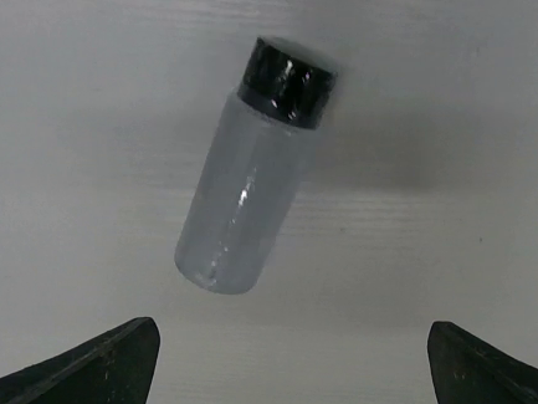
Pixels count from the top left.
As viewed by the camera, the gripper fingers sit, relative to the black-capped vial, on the right.
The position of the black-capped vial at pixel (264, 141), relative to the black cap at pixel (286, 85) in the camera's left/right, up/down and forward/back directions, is 0.8 cm left, 1.6 cm down and 0.8 cm forward.
